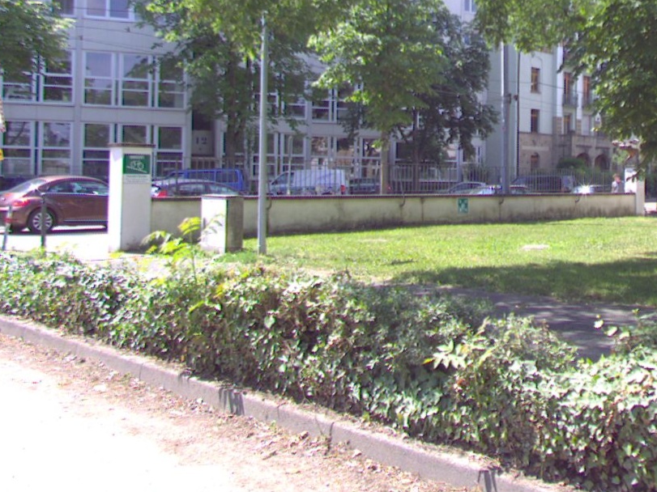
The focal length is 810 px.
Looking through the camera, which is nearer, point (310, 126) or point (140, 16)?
point (140, 16)

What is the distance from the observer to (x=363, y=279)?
1024 cm

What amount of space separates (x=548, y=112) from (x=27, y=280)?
207 ft

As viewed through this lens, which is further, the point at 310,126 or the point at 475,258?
the point at 310,126

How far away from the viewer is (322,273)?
1133 centimetres

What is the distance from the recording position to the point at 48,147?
149 feet

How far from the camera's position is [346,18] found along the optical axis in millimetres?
11394

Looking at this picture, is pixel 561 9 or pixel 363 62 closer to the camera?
pixel 561 9

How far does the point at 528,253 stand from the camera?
1290 cm

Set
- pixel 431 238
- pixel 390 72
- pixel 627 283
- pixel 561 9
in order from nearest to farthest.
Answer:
1. pixel 627 283
2. pixel 561 9
3. pixel 431 238
4. pixel 390 72

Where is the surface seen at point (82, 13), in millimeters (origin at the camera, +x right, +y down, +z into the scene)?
(-12713, -12019, 44827)

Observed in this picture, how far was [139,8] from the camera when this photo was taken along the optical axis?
39.8 m

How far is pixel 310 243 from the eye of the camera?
1575 cm

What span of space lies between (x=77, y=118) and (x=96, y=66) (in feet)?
18.3

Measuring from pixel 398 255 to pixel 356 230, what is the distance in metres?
5.62

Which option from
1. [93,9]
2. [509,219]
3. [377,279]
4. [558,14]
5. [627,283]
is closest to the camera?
[627,283]

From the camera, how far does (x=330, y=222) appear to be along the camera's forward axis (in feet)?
59.4

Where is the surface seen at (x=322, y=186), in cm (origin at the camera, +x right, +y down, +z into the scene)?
(-19, -296, 4174)

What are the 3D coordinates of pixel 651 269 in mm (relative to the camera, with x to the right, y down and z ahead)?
(4185, 332, 10037)

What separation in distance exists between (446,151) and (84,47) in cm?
2188

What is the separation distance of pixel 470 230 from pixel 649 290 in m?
11.1

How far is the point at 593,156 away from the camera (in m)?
68.0

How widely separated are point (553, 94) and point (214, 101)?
1378 inches
